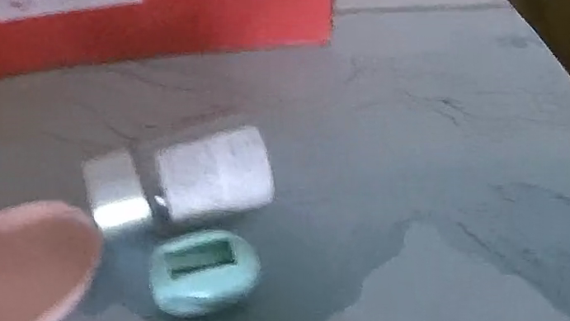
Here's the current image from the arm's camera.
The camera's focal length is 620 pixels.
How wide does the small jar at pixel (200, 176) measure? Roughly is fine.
about 3 cm
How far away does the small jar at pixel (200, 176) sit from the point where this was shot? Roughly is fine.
about 21 cm
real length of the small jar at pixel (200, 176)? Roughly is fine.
about 6 cm
